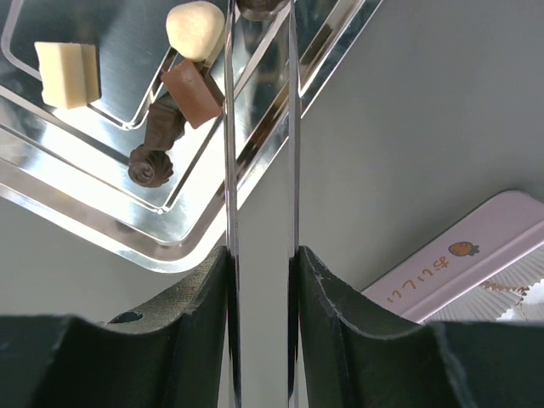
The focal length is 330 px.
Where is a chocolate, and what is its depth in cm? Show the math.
Pixel: (197, 97)
Edges: (176, 65), (211, 118)
Size in the image = sqrt((211 - 176)^2 + (118 - 65)^2) = 64 px
Actual size: about 3.5 cm
Distance = focal length * actual size / size in the image = 330 * 3.5 / 64 = 18.0 cm
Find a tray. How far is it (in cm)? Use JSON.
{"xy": [63, 159], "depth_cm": 22.7}
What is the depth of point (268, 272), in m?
0.27
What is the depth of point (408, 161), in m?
0.23
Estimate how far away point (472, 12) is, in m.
0.20
